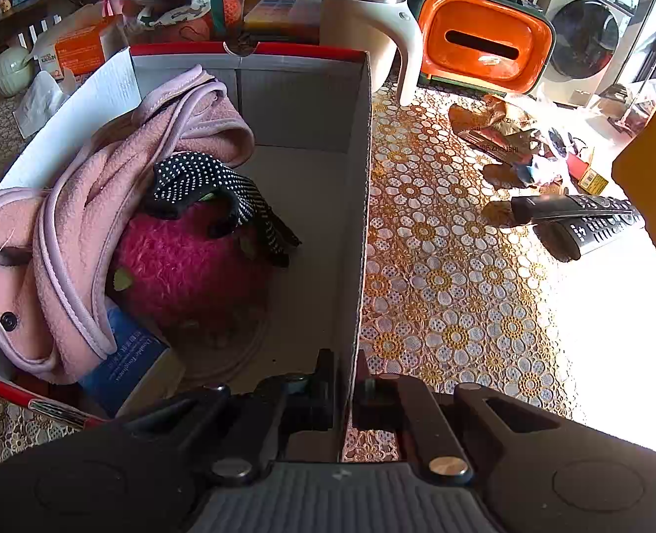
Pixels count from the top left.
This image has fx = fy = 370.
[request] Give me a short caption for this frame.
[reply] A black gripper is poised over the edge of an open box of soft items on a cluttered table.
[request] The spot at pixel [312, 266] — depth? Measure in inches. Just the number.
[reply] 10.0
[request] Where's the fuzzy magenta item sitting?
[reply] It's inside the open box, next to the pink cloth.
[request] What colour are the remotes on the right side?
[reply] They're black or dark grey.
